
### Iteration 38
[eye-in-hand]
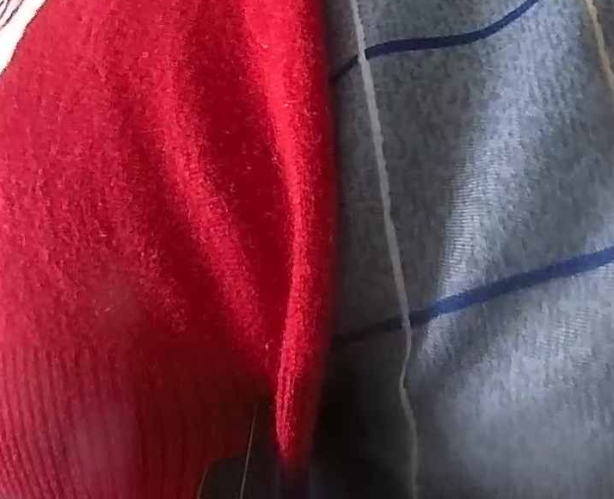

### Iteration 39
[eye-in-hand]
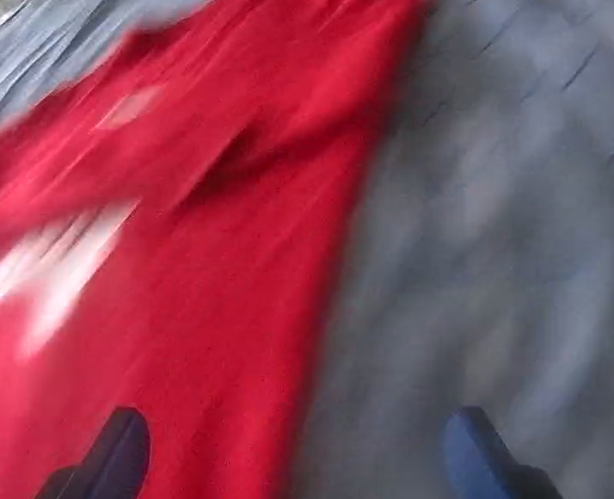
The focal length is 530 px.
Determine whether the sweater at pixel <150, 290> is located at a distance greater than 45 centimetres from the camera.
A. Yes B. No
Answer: B. No
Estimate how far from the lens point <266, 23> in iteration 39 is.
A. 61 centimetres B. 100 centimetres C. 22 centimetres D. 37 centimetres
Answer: D. 37 centimetres
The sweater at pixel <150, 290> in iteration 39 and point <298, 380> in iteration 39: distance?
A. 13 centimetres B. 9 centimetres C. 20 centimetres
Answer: B. 9 centimetres
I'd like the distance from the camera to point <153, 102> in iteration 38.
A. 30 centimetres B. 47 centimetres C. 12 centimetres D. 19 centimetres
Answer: C. 12 centimetres
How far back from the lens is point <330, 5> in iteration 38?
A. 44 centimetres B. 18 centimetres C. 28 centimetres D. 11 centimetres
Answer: D. 11 centimetres
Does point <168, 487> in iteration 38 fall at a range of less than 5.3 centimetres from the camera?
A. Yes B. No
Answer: B. No
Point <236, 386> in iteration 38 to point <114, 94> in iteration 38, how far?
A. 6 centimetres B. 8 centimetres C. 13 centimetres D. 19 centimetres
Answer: B. 8 centimetres
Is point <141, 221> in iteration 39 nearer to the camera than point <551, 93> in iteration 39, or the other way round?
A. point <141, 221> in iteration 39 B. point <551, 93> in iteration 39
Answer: B. point <551, 93> in iteration 39
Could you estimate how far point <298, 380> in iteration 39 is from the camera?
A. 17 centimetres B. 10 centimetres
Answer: A. 17 centimetres
